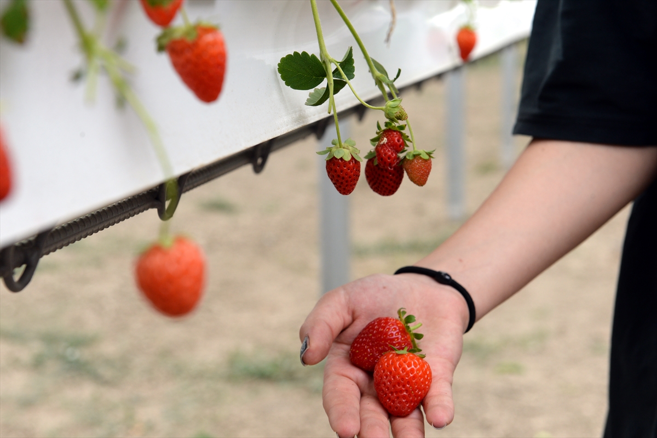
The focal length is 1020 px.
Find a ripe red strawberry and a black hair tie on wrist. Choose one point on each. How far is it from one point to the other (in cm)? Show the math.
Ripe red strawberry: at (172, 276), depth ~ 46.6 cm
Black hair tie on wrist: at (444, 282), depth ~ 78.3 cm
Offset in the image plane ~ 16.2 cm
Depth offset = 78.3 - 46.6 = 31.7 cm
Distance = sqrt(offset in the image plane**2 + depth offset**2) = sqrt(16.2**2 + 31.7**2) = 35.6 cm
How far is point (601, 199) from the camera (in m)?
0.821
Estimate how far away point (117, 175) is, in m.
0.496
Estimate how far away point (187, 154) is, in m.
0.532
